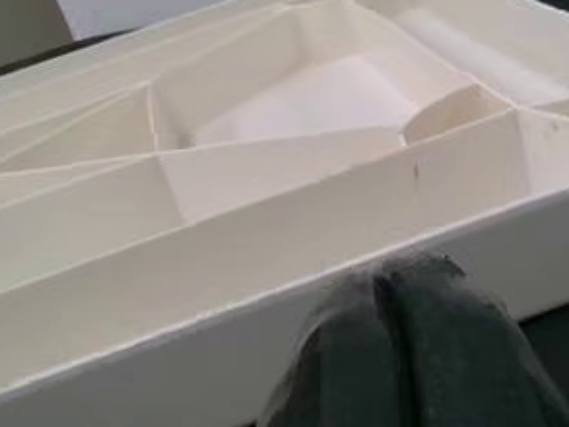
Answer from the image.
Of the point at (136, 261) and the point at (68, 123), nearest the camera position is the point at (136, 261).
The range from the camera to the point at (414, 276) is 8.0 centimeters.
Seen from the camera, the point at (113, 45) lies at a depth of 37.4 centimeters.
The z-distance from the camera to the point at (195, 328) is 16.8 centimeters.
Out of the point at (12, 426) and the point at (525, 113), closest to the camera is the point at (12, 426).
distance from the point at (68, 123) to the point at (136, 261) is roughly 16.8 centimeters
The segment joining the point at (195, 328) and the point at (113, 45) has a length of 23.9 centimeters.
